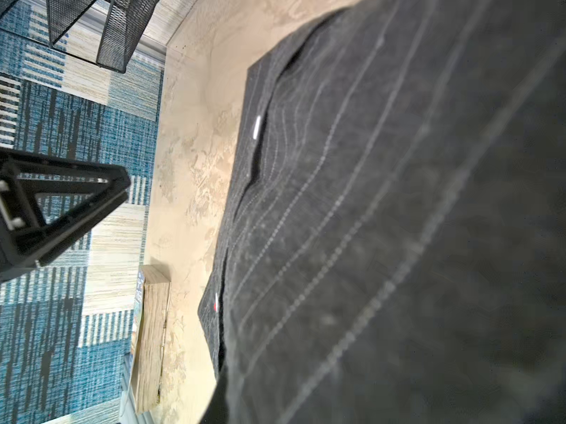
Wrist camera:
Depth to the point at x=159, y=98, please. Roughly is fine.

Looks like 24 in.

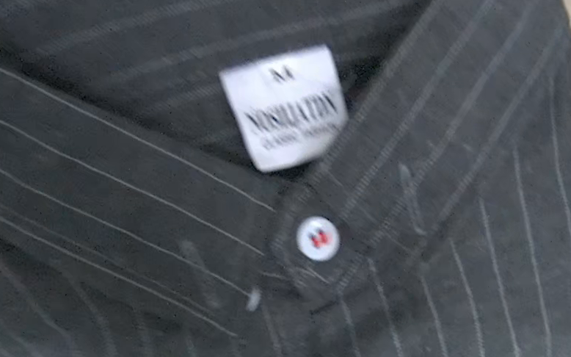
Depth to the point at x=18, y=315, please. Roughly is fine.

Looks like 6 in.

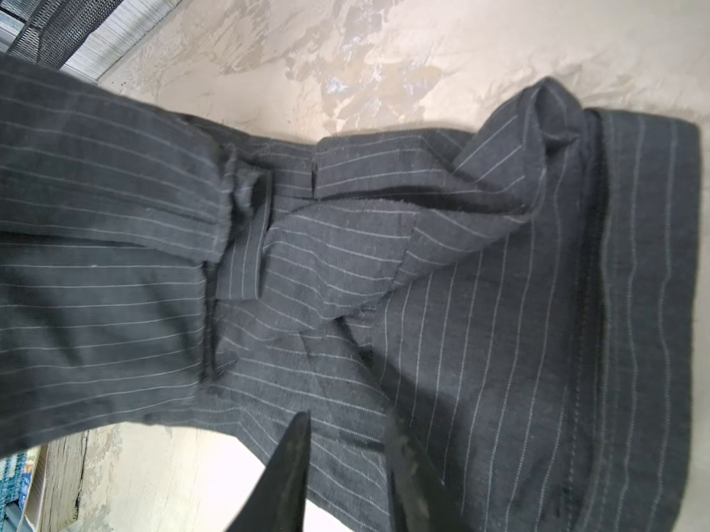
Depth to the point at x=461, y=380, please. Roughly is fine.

Looks like 6 in.

